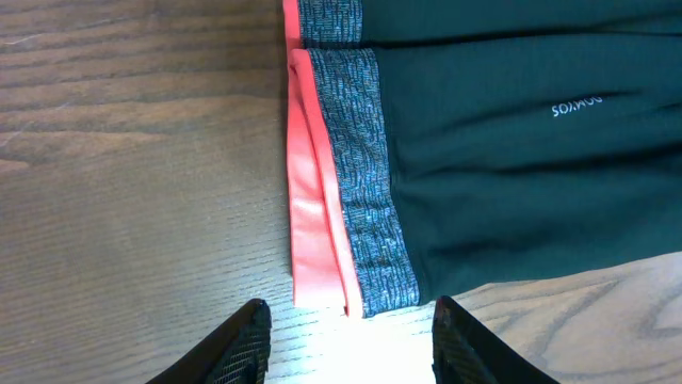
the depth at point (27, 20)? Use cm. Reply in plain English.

The camera is separated from point (27, 20) by 19.3 centimetres.

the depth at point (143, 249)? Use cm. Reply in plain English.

The camera is separated from point (143, 249) by 21.1 centimetres.

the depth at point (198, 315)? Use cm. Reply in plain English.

The camera is separated from point (198, 315) by 21.9 centimetres.

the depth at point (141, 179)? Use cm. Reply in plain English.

The camera is separated from point (141, 179) by 20.8 centimetres.

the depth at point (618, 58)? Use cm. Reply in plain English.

The camera is separated from point (618, 58) by 23.9 centimetres.

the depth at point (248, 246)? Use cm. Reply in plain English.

The camera is separated from point (248, 246) by 22.0 centimetres.

